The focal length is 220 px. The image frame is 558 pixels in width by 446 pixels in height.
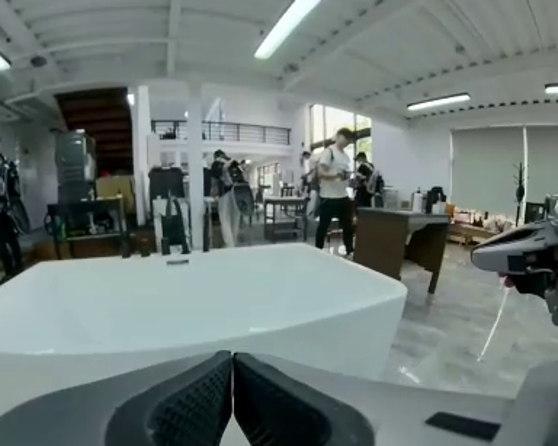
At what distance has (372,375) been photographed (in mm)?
698

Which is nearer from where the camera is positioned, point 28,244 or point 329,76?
point 28,244

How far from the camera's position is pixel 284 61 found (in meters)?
2.91

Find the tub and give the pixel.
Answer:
[170, 320]

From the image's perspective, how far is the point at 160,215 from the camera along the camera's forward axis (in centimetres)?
247.1

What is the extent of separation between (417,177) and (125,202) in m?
5.99

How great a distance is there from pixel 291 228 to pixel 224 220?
1.48 meters

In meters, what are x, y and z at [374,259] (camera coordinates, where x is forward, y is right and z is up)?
(1.695, 0.749, -0.271)

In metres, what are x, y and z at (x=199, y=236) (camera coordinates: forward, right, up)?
(3.125, -1.177, -0.186)

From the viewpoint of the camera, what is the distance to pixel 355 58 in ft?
9.14

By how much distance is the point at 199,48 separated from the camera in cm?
236.3

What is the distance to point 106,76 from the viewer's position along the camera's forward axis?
6.992 ft

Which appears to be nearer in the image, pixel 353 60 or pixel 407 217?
pixel 407 217

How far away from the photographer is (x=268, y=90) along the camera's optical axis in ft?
11.10

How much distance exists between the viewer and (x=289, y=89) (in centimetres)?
352.4

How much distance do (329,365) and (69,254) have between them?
3606 millimetres

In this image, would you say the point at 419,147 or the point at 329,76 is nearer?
the point at 329,76

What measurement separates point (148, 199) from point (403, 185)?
5552 mm
